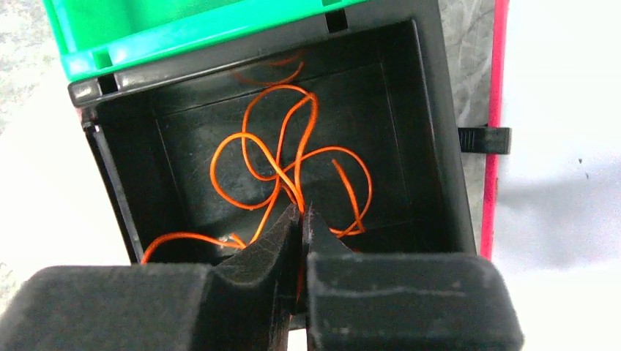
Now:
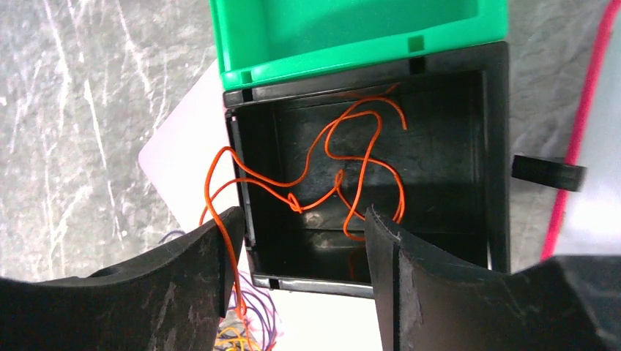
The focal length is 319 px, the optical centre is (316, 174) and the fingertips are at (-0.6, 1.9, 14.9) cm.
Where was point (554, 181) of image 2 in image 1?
[486, 147]
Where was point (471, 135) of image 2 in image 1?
[392, 114]
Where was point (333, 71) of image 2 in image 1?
[229, 39]
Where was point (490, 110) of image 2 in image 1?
[427, 67]
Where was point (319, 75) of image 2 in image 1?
[210, 46]
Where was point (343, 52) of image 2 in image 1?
[238, 12]
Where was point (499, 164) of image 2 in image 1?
[447, 131]
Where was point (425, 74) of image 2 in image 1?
[346, 31]
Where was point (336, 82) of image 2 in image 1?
[235, 52]
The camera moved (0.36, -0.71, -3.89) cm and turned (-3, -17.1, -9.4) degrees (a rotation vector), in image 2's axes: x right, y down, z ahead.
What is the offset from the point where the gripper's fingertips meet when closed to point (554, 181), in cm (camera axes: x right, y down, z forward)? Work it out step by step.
In image 1: (486, 147)
Lens distortion: small
Without the rotation = (486, 147) rotated by (3, 17.1, 9.4) degrees = (642, 166)
Disparity in x = 642 − 554 = 88 px
Pixels from centre = 642 − 316 = 326 px
Depth = (focal length × move right − pixels from centre × move ahead) ÷ disparity = (319 × 0.36 − 326 × (-3.89)) ÷ 88 = (114.84 − (-1268.14)) ÷ 88 = 1382.98 ÷ 88 = 15.7 cm
Right of the camera ≈ 11.9 cm
Down from the camera ≈ 0.4 cm
From the fingertips = (right, down, depth) − fingertips = (11.9, 0.4, 15.7) − (-0.6, 1.9, 14.9) = (12.5, -1.5, 0.8) cm
Would the fingertips close on that exact spot? no
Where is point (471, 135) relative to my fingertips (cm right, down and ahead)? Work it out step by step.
In image 1: (392, 114)
Lens distortion: small
Without the rotation = (392, 114) rotated by (3, 17.1, 9.4) degrees = (517, 111)
Disparity in x = 517 − 471 = 46 px
Pixels from centre = 517 − 316 = 201 px
Depth = (focal length × move right − pixels from centre × move ahead) ÷ disparity = (319 × 0.36 − 201 × (-3.89)) ÷ 46 = (114.84 − (-781.89)) ÷ 46 = 896.73 ÷ 46 = 19.5 cm
Right of the camera = (x − centre x) × depth ÷ focal length = (471 − 316) × 19.5 ÷ 319 = 9.5 cm
Down from the camera = (y − centre y) × depth ÷ focal length = (135 − 174) × 19.5 ÷ 319 = -2.4 cm
From the fingertips = (right, down, depth) − fingertips = (9.5, -2.4, 19.5) − (-0.6, 1.9, 14.9) = (10.1, -4.3, 4.6) cm
Would the fingertips close on that exact spot? no
